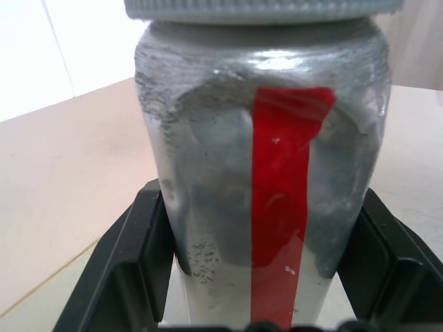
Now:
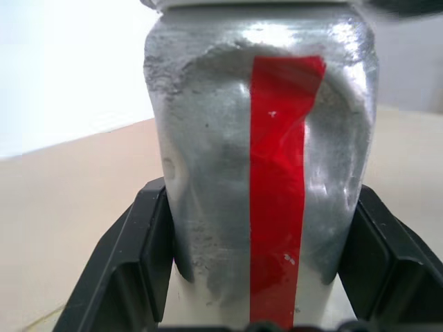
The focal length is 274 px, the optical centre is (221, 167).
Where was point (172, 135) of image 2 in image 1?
moved
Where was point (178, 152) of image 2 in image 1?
moved
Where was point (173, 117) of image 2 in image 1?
moved
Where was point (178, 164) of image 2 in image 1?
moved
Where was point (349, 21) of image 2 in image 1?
moved
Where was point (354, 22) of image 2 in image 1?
moved
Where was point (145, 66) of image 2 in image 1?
moved
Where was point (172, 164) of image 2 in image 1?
moved
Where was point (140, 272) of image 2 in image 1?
on the gripper
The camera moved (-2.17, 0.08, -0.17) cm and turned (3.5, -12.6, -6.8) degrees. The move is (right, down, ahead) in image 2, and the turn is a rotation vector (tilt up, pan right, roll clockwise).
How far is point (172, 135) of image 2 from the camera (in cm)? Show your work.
Match in image 1: it moved, so can't triangulate
Estimated depth ~ 6.1 cm
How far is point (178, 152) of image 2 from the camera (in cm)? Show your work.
Match in image 1: it moved, so can't triangulate
Estimated depth ~ 6.1 cm
